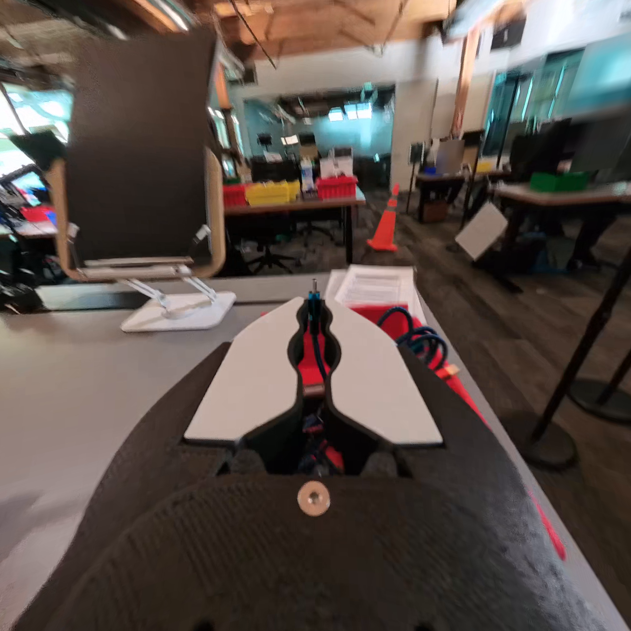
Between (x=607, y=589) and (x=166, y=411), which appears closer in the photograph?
(x=166, y=411)

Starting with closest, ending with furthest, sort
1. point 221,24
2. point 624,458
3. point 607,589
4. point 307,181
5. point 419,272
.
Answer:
1. point 607,589
2. point 624,458
3. point 307,181
4. point 419,272
5. point 221,24

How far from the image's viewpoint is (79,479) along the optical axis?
0.301 m

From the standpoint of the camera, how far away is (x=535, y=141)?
88.54 inches

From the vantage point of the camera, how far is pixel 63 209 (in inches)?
19.77

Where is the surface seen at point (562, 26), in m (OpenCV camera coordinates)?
(4.503, -5.257, 4.821)

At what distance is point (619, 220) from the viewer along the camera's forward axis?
3.428 metres

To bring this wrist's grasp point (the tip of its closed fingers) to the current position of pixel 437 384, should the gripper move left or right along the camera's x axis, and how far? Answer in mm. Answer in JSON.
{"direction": "right", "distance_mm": 38}

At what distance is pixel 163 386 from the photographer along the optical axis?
16.49 inches

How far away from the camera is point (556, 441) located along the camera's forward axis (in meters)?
0.996

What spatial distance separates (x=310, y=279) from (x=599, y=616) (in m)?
0.673

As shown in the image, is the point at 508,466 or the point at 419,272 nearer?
the point at 508,466

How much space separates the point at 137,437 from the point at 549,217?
2.801 meters

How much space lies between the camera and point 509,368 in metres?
1.364

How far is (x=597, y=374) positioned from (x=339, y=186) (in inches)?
67.84

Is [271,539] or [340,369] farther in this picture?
[340,369]

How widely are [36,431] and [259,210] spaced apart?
5.160ft

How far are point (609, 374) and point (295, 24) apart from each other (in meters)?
6.931

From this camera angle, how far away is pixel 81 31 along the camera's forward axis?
441.1 centimetres

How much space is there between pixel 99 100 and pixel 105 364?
1.624 feet

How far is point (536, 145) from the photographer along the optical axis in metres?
2.232

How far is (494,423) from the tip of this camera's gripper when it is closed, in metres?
0.311

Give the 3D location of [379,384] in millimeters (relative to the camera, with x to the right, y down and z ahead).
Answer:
(19, 21, 81)

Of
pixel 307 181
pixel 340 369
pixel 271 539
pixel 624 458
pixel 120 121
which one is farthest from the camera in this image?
pixel 307 181

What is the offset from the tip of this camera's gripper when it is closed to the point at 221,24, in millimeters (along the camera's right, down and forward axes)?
(-1632, -5045, 4445)

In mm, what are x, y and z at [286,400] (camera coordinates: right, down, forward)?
(-8, 24, 75)

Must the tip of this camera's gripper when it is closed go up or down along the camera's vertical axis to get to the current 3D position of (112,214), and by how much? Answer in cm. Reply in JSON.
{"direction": "up", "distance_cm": 17.9}
